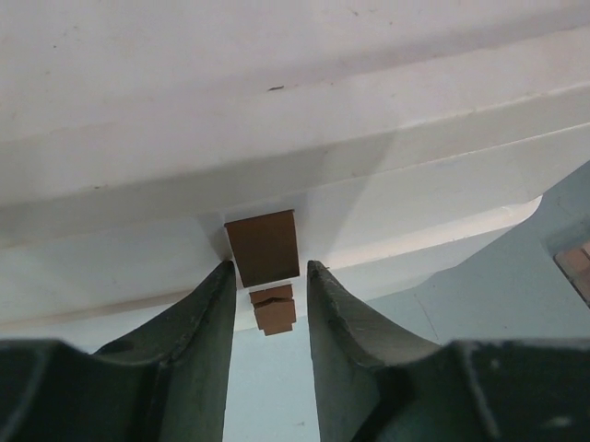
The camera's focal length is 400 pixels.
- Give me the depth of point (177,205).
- 106 mm
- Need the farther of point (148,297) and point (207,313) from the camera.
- Point (148,297)
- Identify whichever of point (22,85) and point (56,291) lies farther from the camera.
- Point (56,291)
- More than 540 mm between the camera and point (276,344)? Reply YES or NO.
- NO
